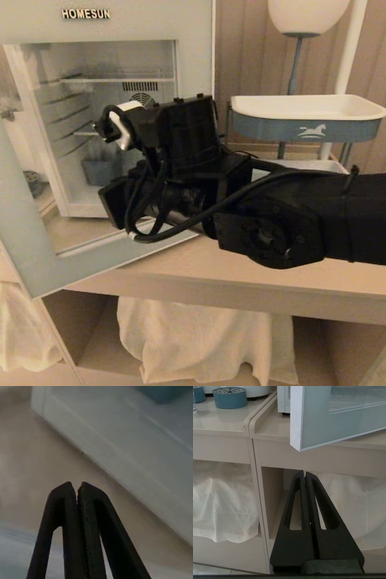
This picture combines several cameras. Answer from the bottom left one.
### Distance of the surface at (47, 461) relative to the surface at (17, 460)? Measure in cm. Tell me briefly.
My estimate is 3.5 cm.

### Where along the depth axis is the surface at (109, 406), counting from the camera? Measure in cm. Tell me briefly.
Close to 45.6 cm.

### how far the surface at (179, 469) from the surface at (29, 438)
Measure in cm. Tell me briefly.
My estimate is 18.5 cm.

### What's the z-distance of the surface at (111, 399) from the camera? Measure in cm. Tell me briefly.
The depth is 46.4 cm.

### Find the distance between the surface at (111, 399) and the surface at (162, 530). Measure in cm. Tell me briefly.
It comes to 16.3 cm.

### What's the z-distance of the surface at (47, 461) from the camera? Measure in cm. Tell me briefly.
About 45.3 cm from the camera.

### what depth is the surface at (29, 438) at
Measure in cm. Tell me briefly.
Close to 47.5 cm.

